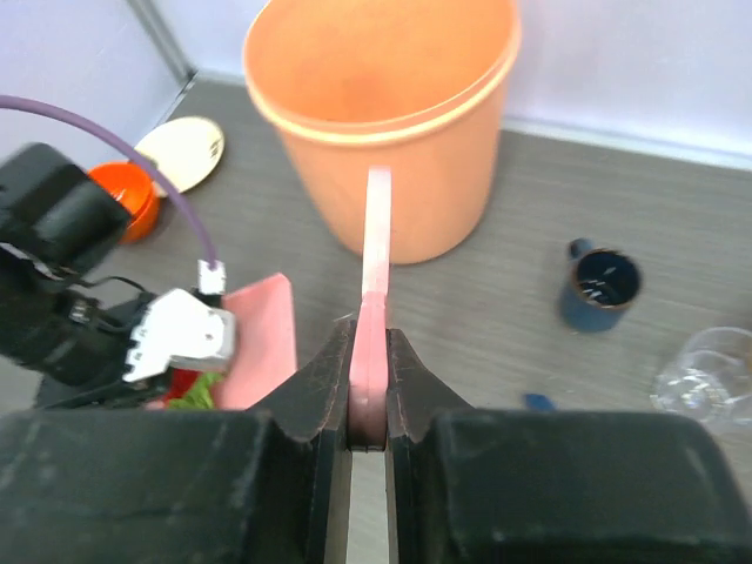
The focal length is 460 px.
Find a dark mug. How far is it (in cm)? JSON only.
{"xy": [604, 281], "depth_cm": 47.0}
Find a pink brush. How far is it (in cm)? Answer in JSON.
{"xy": [369, 370], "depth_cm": 10.4}
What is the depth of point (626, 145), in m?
0.585
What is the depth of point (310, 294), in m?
0.557
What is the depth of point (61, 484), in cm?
3.1
